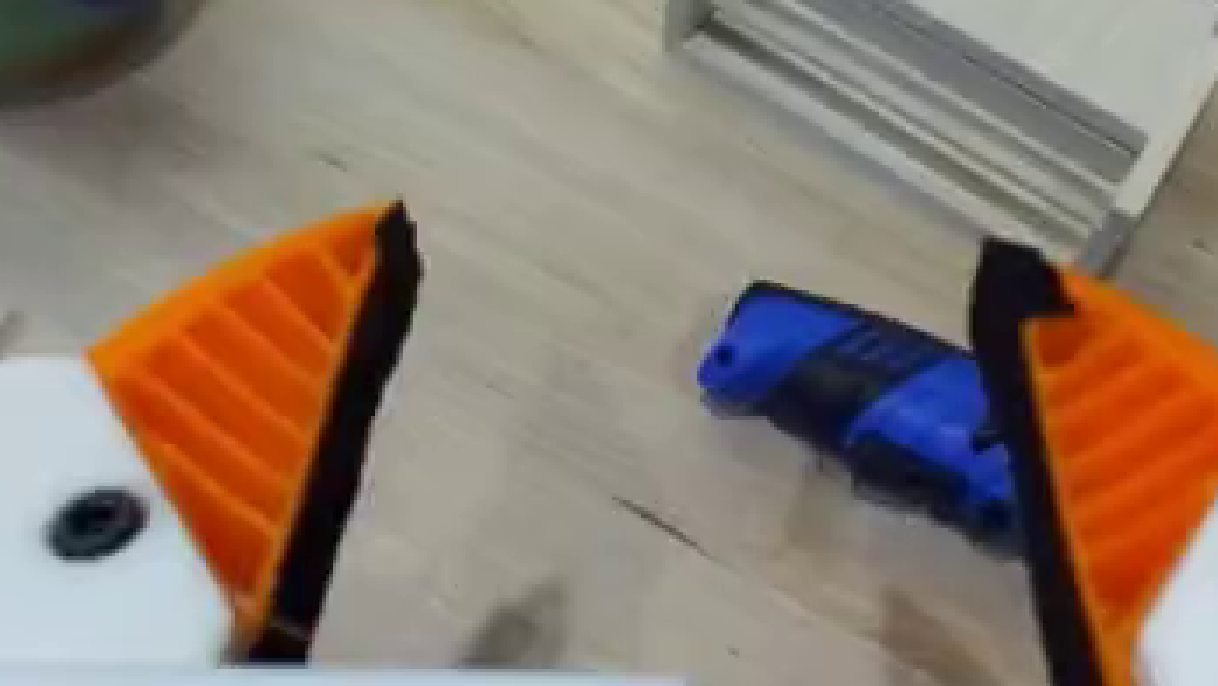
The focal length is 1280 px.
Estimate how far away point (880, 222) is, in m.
0.465
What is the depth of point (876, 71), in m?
0.477
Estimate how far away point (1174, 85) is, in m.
0.441
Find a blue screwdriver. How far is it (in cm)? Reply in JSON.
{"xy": [866, 390], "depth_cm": 39.0}
